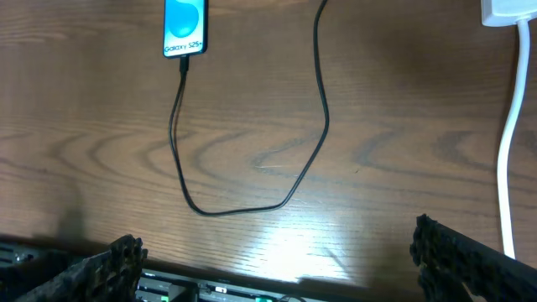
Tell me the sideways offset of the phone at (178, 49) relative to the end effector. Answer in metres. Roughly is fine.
0.14 left

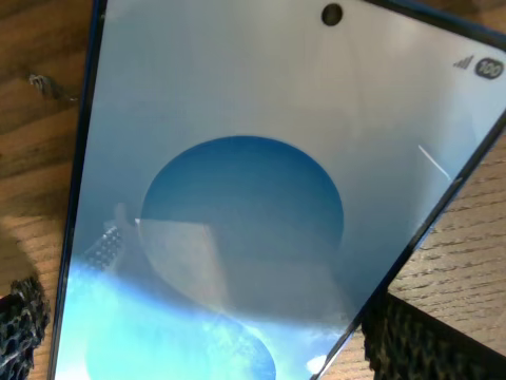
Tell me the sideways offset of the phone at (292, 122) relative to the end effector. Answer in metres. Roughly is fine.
0.02 right

